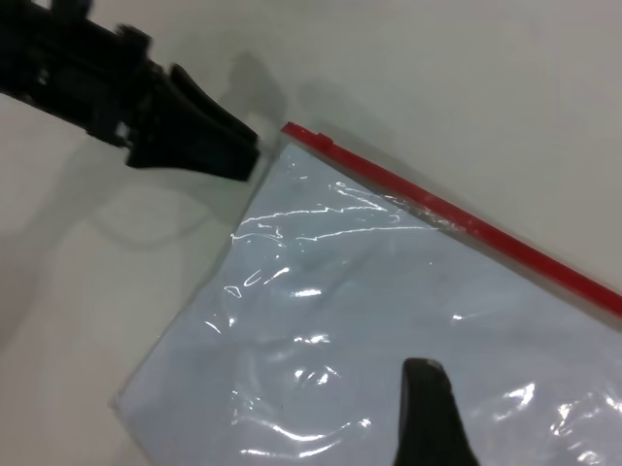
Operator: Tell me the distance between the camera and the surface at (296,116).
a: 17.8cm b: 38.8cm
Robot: b
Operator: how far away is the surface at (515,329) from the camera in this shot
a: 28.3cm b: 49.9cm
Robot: a
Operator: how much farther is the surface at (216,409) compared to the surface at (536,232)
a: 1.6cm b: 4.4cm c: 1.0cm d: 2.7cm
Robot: b
